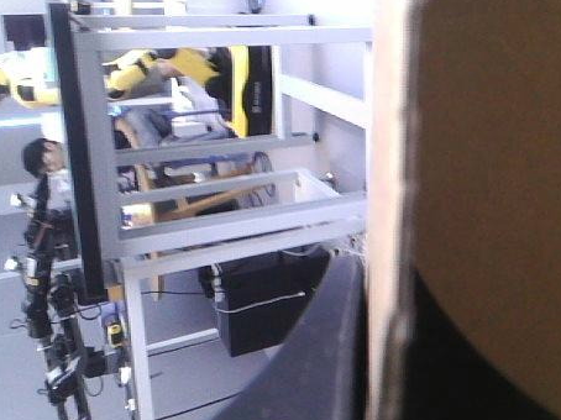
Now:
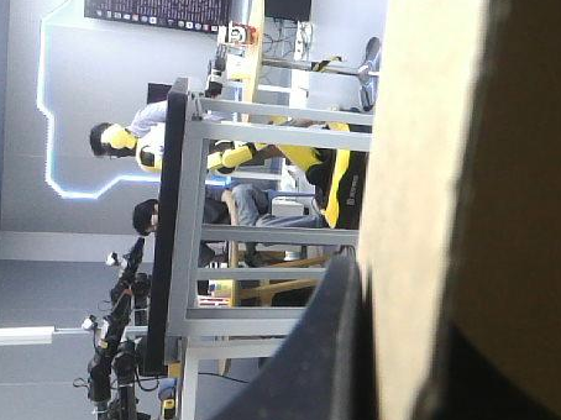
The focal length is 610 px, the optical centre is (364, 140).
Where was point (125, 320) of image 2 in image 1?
[52, 255]
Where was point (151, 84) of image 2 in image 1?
[5, 16]
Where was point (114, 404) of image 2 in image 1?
[58, 338]
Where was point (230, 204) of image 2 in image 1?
[127, 131]
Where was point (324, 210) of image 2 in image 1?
[230, 122]
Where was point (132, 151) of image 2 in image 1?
[6, 88]
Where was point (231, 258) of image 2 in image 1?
[143, 184]
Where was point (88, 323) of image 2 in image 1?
[11, 263]
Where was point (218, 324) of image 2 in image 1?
[149, 241]
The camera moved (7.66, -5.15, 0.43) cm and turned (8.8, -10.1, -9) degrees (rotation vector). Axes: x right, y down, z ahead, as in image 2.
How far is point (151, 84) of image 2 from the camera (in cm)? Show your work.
In image 1: (5, 16)
Lens distortion: small
With the camera's turn undone = (5, 16) rotated by (-8.8, 10.1, 9) degrees = (157, 76)
Parallax in y = 76 - 84 = -8 px, too small to triangulate
Estimated depth: about 547.9 cm
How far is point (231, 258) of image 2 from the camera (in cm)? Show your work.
In image 1: (143, 184)
Lens distortion: small
With the camera's turn undone = (143, 184) rotated by (-8.8, 10.1, 9) degrees = (244, 249)
Parallax in x = 244 - 231 = 13 px
Pixels from centre = 244 - 364 = -120 px
Depth = (focal length * move right - pixels from centre * move ahead) / parallax = (610 * 7.66 - (-120) * 0.43) / 13 = (4672.6 - (-51.6)) / 13 = 4724.2 / 13 = 363.4 cm
